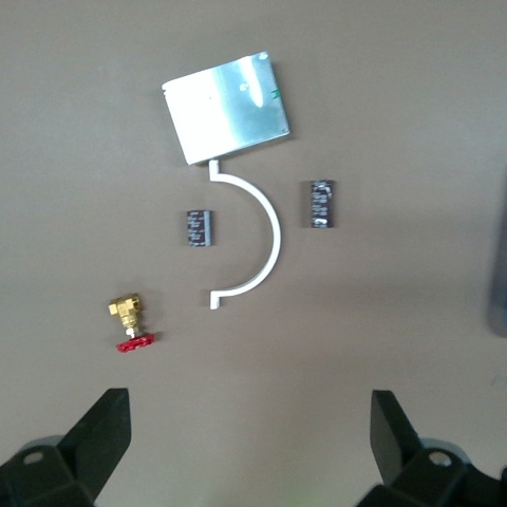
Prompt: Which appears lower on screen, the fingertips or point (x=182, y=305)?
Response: the fingertips

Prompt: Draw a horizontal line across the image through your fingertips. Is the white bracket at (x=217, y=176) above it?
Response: yes

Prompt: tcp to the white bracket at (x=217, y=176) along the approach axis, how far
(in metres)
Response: roughly 0.369 metres

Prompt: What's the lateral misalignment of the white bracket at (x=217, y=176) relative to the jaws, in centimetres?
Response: left: 6.5 centimetres

